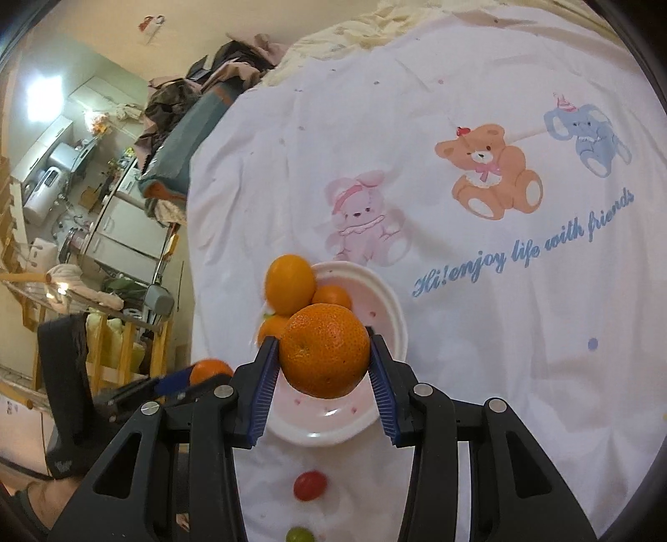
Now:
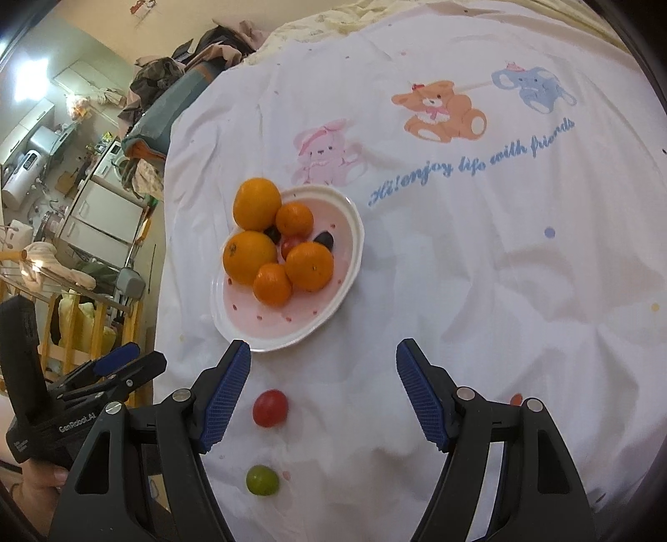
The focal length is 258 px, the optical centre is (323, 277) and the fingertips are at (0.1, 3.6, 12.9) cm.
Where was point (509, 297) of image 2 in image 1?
[540, 408]
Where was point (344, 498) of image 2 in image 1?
out of view
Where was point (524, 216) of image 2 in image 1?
[571, 322]
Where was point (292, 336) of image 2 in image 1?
[332, 435]
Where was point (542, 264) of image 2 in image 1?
[578, 376]
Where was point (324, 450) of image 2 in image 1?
[357, 524]
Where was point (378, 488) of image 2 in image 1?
out of view
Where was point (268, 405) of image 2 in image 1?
[308, 486]
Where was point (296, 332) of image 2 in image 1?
[336, 431]
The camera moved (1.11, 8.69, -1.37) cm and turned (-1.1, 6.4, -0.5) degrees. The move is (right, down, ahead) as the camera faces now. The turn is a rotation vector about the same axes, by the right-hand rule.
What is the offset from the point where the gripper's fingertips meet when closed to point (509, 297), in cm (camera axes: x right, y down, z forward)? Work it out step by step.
In image 1: (540, 408)
Lens distortion: too large to triangulate
Depth by eye ≈ 15.8 cm
Right of the camera ≈ 14.1 cm
Down from the camera ≈ 1.5 cm
From the fingertips = (right, down, depth) - fingertips = (14.1, 1.5, 15.8) - (0.1, 3.6, 12.9) = (14.0, -2.1, 2.9) cm
If I closed now, would that point be between the fingertips? no
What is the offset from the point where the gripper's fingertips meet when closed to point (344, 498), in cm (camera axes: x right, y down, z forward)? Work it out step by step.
In image 1: out of view, so can't triangulate
Depth by eye ≈ 14.4 cm
Right of the camera ≈ 1.6 cm
Down from the camera ≈ 17.0 cm
From the fingertips = (right, down, depth) - fingertips = (1.6, 17.0, 14.4) - (0.1, 3.6, 12.9) = (1.5, 13.4, 1.5) cm
If I closed now, would that point be between the fingertips? no
